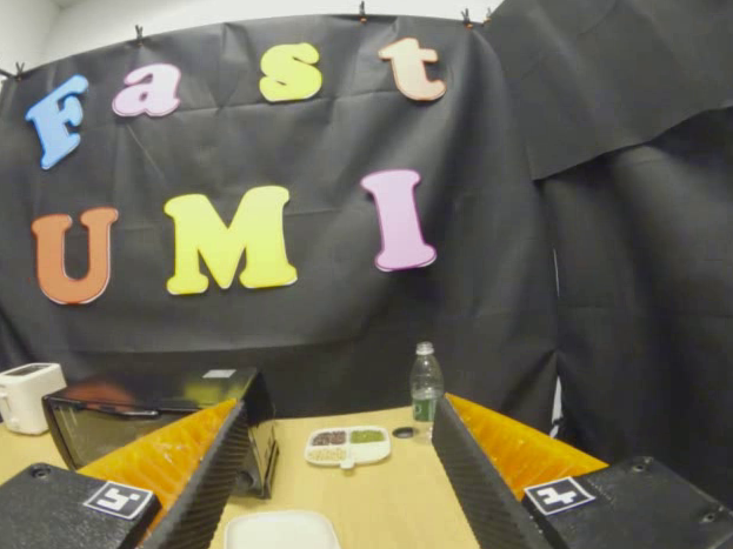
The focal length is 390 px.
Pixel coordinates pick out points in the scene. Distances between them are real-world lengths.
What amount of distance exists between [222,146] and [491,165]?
0.794 metres

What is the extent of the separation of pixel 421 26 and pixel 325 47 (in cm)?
38.5

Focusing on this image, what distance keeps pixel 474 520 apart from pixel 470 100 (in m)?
1.230

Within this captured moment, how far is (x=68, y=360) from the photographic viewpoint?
0.851 m

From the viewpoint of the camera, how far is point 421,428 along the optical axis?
0.662 metres

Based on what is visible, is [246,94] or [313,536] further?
[246,94]

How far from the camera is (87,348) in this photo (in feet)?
2.839

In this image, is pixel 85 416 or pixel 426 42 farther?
pixel 426 42

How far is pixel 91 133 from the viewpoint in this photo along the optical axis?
2.865 ft

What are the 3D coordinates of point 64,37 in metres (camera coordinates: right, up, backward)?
(-1.201, 1.088, -0.820)

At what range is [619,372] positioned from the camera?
2.532 ft

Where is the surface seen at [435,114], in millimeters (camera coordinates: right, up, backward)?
(221, 546, -1039)

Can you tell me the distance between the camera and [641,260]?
699 millimetres

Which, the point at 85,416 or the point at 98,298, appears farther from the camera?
the point at 98,298

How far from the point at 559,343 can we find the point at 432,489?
720mm

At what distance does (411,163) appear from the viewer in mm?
1018

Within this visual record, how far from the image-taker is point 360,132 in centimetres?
101.1

